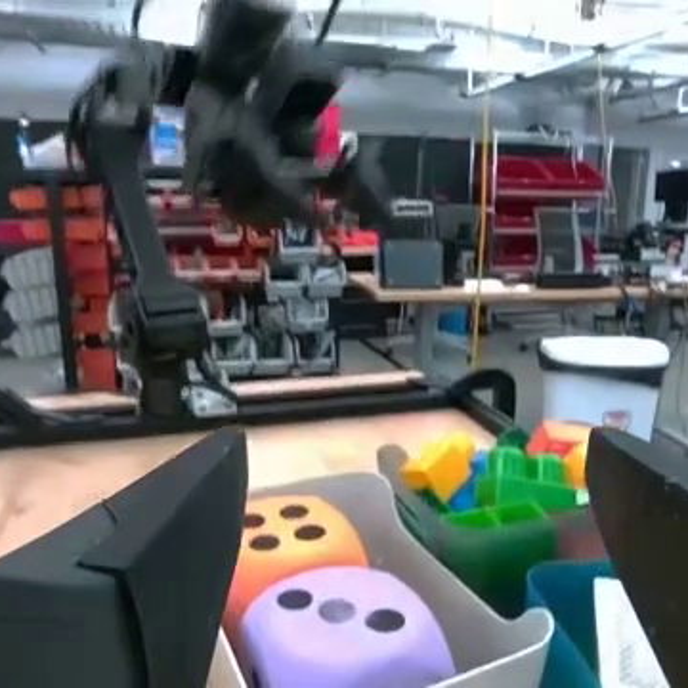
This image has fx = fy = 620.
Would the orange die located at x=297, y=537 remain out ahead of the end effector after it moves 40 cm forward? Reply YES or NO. NO.
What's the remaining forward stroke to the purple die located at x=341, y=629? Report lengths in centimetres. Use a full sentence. Looking down the gripper's axis, the fingertips are behind the purple die located at x=341, y=629 by 10.8 cm.
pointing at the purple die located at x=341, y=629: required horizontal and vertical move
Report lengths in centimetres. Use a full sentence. Aligning the claw with the purple die located at x=341, y=629 in the gripper frame takes 2.0 cm left and 14.9 cm down.
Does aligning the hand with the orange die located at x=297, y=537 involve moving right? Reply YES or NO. NO.
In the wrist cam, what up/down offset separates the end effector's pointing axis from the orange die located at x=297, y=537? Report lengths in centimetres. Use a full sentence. To bring the jaws onto the orange die located at x=297, y=537 vertically in the wrist view, the gripper should travel 16.3 cm down.
